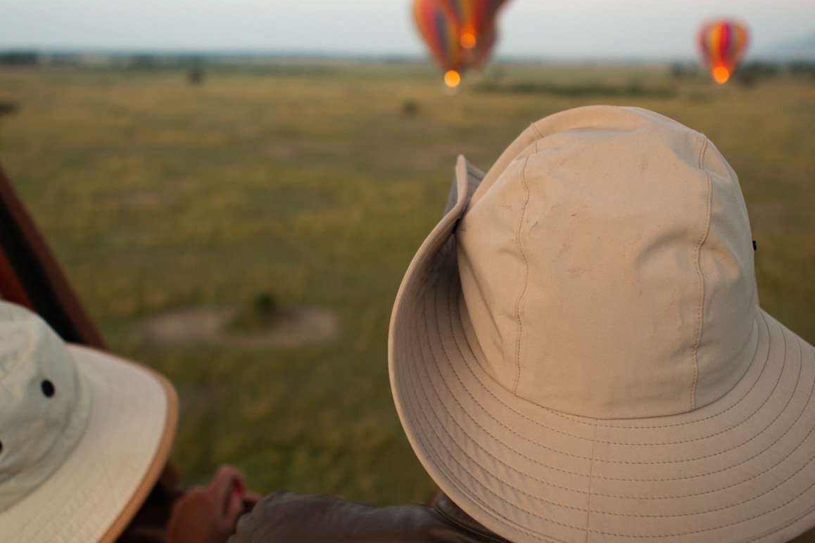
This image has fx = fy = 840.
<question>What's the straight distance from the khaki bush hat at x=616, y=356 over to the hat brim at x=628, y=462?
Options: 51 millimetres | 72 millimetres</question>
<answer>72 millimetres</answer>
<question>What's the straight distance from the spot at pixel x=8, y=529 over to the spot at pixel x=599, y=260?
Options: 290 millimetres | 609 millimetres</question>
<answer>609 millimetres</answer>
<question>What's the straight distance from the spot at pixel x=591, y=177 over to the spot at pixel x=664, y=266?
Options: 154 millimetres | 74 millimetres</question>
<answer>74 millimetres</answer>
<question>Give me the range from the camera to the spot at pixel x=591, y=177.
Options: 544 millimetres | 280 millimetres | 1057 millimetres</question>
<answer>544 millimetres</answer>
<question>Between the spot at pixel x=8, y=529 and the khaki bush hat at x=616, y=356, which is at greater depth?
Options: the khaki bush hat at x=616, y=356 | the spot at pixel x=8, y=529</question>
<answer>the spot at pixel x=8, y=529</answer>
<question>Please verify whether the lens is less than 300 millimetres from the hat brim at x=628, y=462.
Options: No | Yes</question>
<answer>No</answer>
